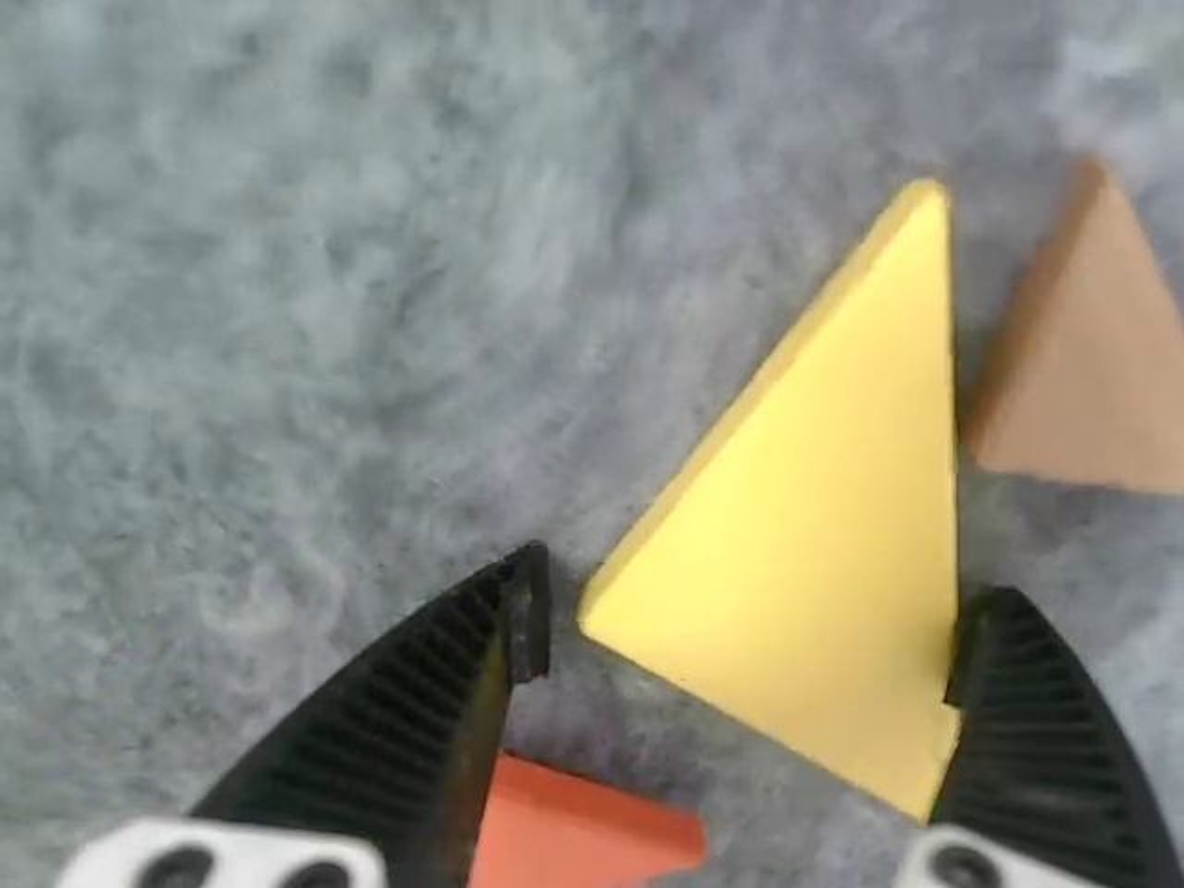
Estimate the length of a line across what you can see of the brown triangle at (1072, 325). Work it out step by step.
True span ≈ 3.4 cm
Edge pixels: (1072, 193), (1072, 483)
Span in pixels = 483 - 193 = 290 px
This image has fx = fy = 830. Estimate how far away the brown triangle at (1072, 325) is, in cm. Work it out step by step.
Distance from the camera = focal length × true span / span in pixels = 830 × 3.4 / 290 = 9.7 cm
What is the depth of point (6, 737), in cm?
13.2
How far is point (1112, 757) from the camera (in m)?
0.09
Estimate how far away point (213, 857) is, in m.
0.07
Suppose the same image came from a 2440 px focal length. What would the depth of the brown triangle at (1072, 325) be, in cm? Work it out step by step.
Distance from the camera = focal length × true span / span in pixels = 2440 × 3.4 / 290 = 28.6 cm
